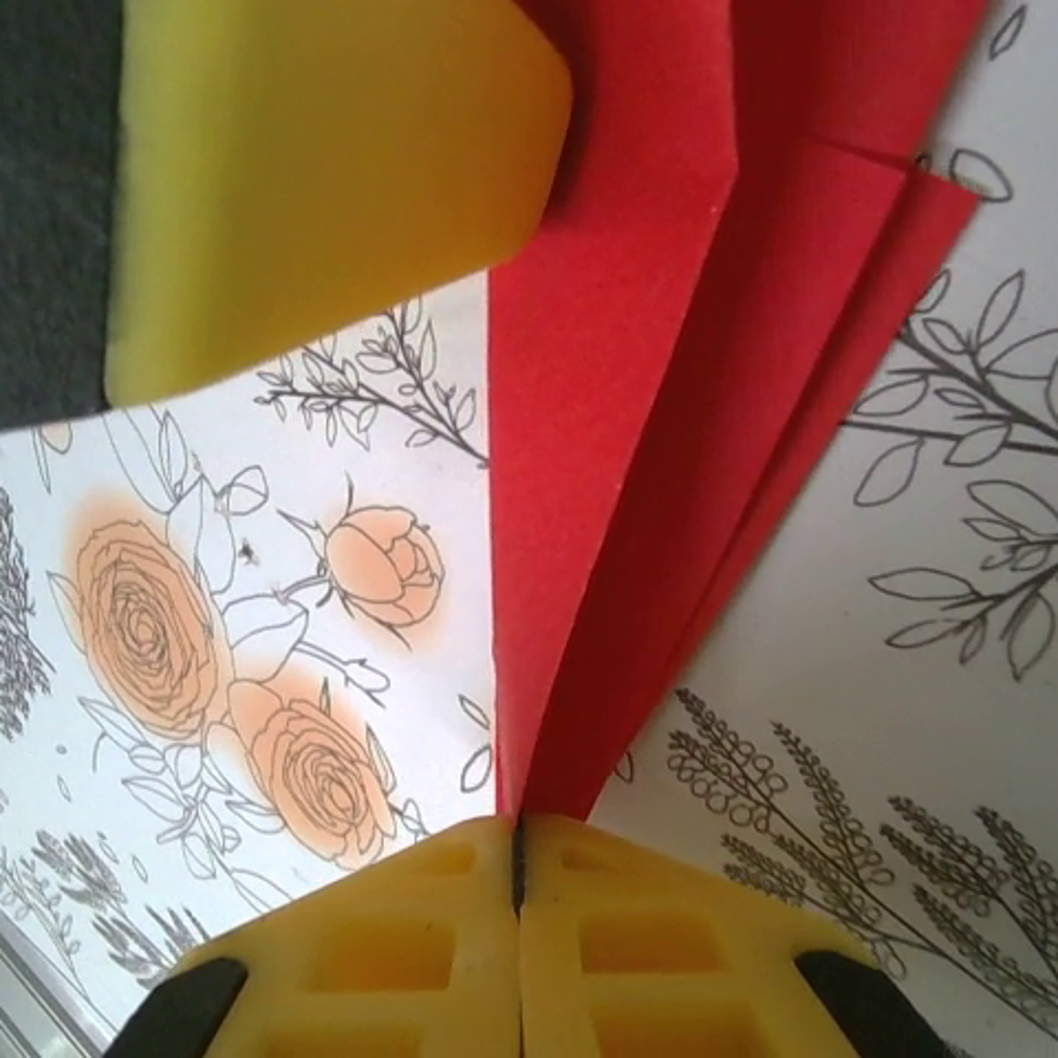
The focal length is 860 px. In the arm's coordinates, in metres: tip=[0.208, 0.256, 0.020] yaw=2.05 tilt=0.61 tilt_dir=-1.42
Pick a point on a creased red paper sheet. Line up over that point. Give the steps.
Creased red paper sheet: pixel (591, 303)
Spot straight below the gripper: (567, 808)
Error right in the image ≈ 0.008 m
Error up in the image ≈ 0.058 m
Image right, in the arm's axes = (cos(yaw), sin(yaw)) = (cos(2.05), sin(2.05)) = (-0.461, 0.887)
Image up, in the arm's axes = (-sin(yaw), cos(yaw)) = (-0.887, -0.461)
Move = error right × image right + error up × image up = 0.008 × (-0.461, 0.887) + 0.058 × (-0.887, -0.461) = (-0.055, -0.020) m
New position = tip + move = (0.208, 0.256) + (-0.055, -0.020) = (0.153, 0.236) m
Distance to move = √((-0.055)² + (-0.020)²) = 0.059 m
Lined up before the move (within 0.02 m)? 0.059 ≥ 0.02, so no
